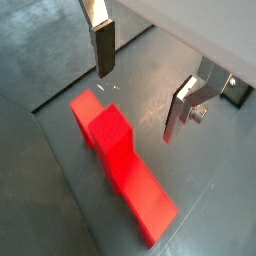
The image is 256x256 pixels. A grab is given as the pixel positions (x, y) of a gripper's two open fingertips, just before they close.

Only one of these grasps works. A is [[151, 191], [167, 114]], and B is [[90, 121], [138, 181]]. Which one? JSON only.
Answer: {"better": "B", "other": "misses"}

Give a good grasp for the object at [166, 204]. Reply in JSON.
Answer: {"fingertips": [[101, 191], [148, 144]]}

